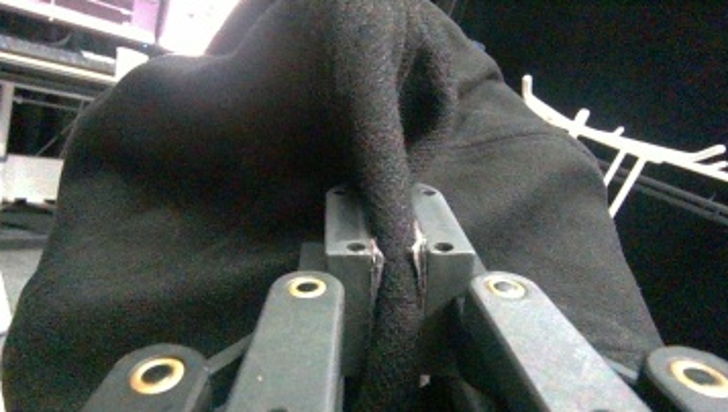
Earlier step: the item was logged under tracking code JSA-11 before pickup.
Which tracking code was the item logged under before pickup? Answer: It was logged under tracking code JSA-11.
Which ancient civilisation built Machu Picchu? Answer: The Inca
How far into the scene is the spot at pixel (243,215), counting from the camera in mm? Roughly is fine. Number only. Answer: 131
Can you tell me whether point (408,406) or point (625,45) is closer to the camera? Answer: point (408,406)
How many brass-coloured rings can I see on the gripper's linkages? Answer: There are four brass-coloured rings.
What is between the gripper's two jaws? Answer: A fold of dark fabric is pinched between the jaws.
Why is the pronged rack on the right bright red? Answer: The pronged rack on the right is actually white, not red.
